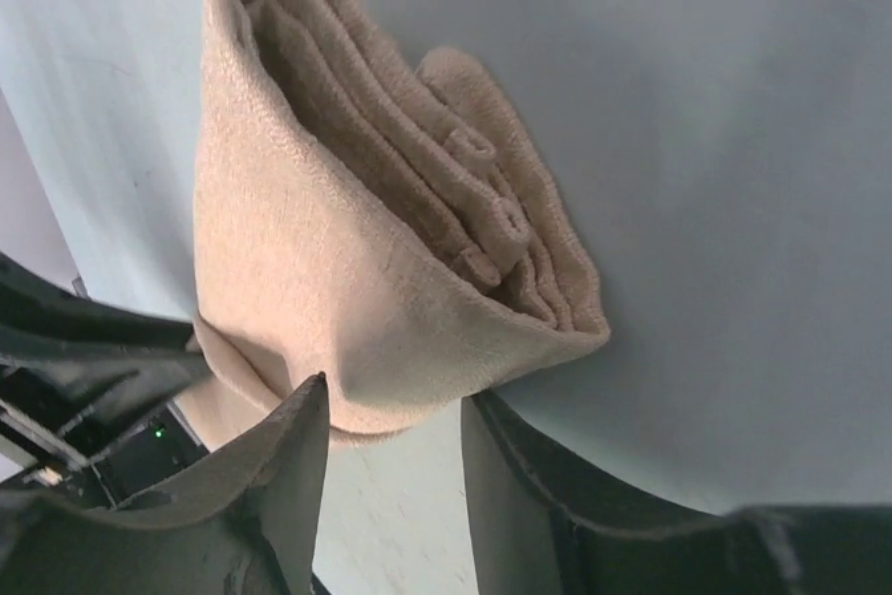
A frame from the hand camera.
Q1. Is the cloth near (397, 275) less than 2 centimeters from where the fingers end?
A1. No

